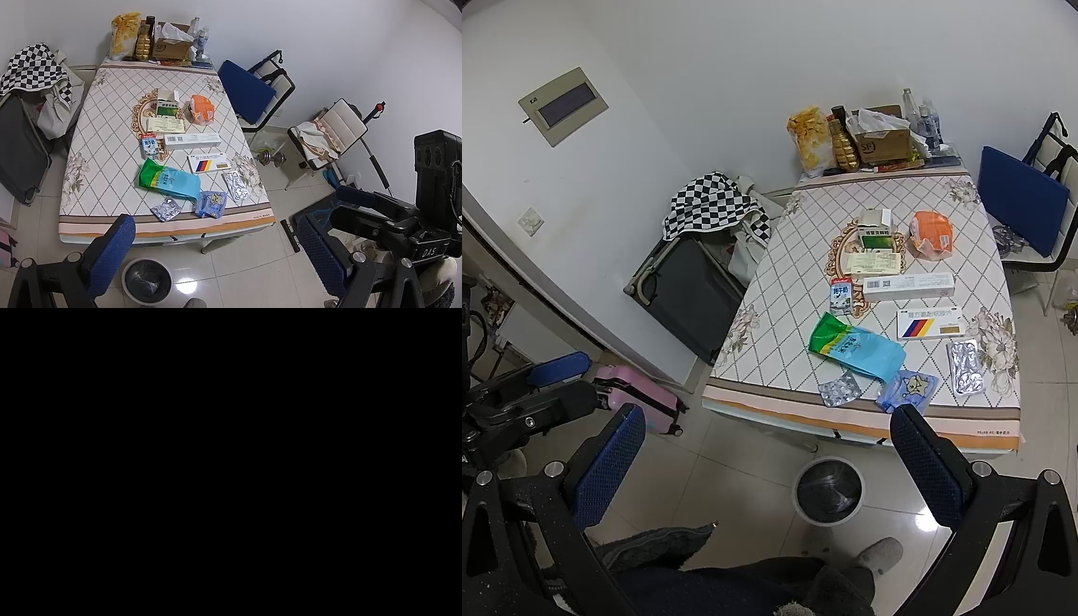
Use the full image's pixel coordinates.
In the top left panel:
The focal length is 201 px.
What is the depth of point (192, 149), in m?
0.74
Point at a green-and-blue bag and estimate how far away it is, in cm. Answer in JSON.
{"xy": [169, 182], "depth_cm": 59.9}
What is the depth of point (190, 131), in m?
0.79
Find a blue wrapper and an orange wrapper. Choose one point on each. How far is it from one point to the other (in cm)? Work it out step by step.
Blue wrapper: pixel (211, 204), depth ≈ 62.3 cm
Orange wrapper: pixel (203, 108), depth ≈ 84.8 cm
Difference across the image ≈ 36.4 cm
Depth difference = 84.8 − 62.3 = 22.5 cm
Distance = √(difference across the image² + depth difference²) = √(36.4² + 22.5²) = 42.8 cm
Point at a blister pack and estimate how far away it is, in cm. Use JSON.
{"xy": [165, 210], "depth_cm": 56.4}
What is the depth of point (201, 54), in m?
1.22
